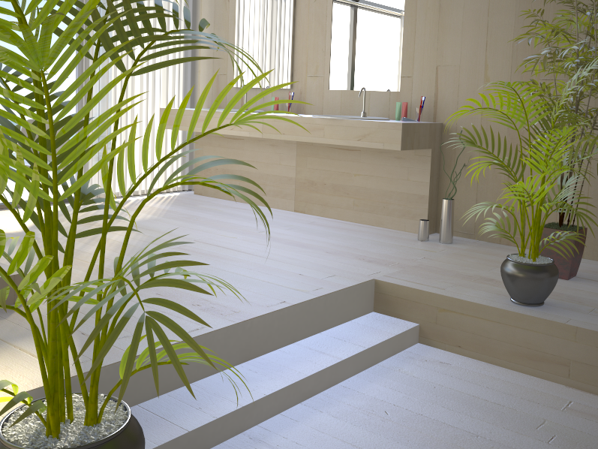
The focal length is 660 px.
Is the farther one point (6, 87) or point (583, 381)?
point (583, 381)

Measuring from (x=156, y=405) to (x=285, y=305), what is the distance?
0.75 m

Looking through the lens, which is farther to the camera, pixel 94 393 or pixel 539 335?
pixel 539 335

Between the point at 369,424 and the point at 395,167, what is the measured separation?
2.51 m

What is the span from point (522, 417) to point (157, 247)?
6.09 ft

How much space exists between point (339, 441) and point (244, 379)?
1.47 ft

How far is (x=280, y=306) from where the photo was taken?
2.90 metres

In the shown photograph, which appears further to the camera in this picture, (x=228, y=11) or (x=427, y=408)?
(x=228, y=11)

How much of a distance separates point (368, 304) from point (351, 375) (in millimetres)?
592

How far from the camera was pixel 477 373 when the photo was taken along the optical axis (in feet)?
9.58

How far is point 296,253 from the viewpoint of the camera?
12.8 feet

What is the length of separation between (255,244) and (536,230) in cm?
175

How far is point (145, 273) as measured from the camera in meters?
1.14

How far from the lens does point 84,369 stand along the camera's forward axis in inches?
86.4

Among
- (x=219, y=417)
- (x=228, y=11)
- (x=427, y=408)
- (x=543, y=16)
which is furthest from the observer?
(x=228, y=11)

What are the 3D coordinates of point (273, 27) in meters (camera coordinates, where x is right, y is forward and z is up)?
(-0.21, 5.39, 1.62)

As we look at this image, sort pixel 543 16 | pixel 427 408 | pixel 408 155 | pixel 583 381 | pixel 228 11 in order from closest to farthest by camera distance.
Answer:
pixel 427 408
pixel 583 381
pixel 543 16
pixel 408 155
pixel 228 11

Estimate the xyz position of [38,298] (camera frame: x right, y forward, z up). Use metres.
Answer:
(-0.45, 1.19, -0.13)

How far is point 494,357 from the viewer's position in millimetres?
3012

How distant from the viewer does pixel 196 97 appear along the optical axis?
6.00 m

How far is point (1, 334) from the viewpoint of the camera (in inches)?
97.8

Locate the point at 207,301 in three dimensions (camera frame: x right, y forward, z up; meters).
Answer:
(-0.39, 2.94, -0.33)

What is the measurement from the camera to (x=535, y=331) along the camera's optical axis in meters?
2.87
